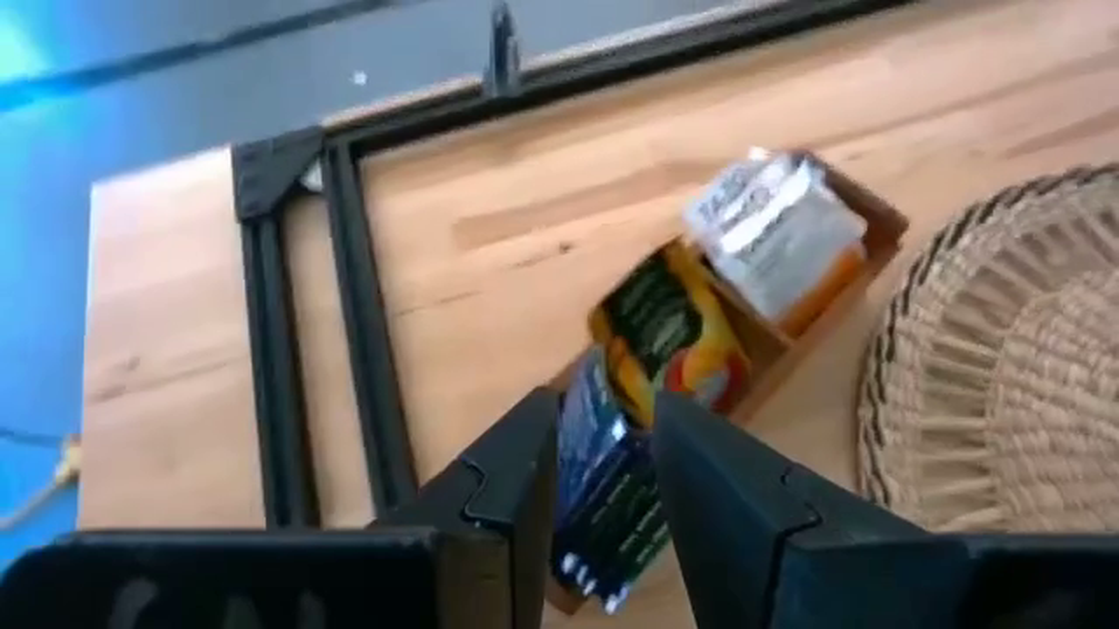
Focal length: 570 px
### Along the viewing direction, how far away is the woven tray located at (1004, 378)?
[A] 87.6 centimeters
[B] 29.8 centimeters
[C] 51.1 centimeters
[B]

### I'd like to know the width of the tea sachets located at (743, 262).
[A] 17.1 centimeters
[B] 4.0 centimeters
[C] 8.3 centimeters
[C]

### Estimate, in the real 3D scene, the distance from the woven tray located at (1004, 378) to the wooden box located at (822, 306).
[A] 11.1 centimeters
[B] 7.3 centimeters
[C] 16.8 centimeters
[A]

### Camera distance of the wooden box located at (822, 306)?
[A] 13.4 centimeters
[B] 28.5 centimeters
[B]

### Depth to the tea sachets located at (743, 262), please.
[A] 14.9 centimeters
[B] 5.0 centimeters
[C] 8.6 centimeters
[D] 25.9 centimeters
[D]

